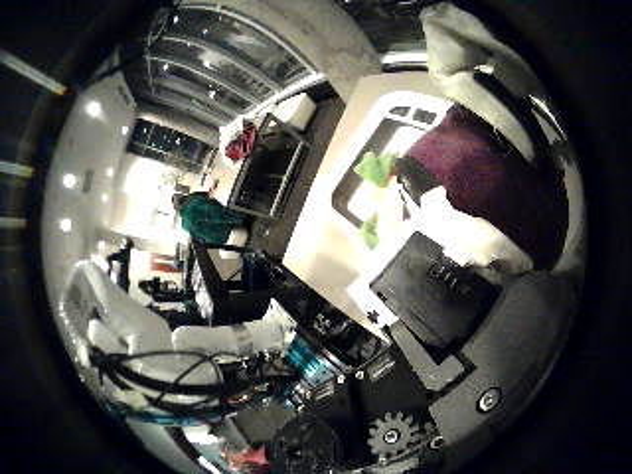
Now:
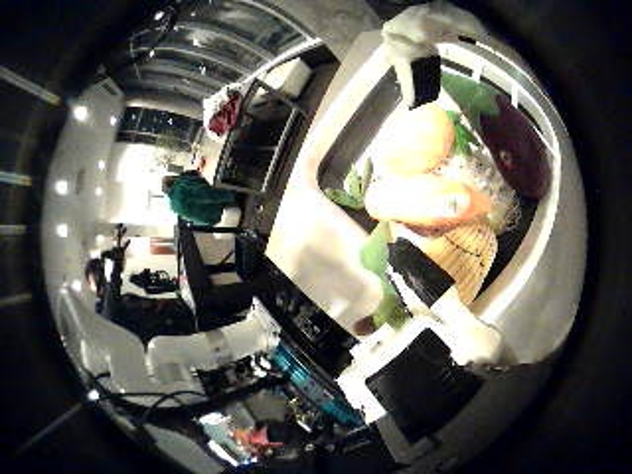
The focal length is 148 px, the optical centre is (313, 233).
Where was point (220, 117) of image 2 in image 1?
[236, 145]
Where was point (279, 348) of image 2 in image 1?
[293, 344]
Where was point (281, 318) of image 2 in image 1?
[297, 317]
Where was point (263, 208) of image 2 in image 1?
[269, 232]
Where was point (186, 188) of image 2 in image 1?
[198, 207]
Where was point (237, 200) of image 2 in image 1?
[246, 223]
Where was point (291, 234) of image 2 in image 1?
[307, 245]
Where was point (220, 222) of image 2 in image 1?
[228, 241]
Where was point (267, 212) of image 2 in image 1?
[273, 236]
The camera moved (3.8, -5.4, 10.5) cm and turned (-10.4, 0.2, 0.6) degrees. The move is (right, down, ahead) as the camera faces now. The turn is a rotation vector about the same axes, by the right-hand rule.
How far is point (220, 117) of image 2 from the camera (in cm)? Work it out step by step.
In image 1: (236, 145)
Lens distortion: too large to triangulate
Estimated depth ≈ 85.9 cm
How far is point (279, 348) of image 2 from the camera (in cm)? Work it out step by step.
In image 1: (293, 344)
Lens distortion: too large to triangulate
Estimated depth ≈ 34.4 cm
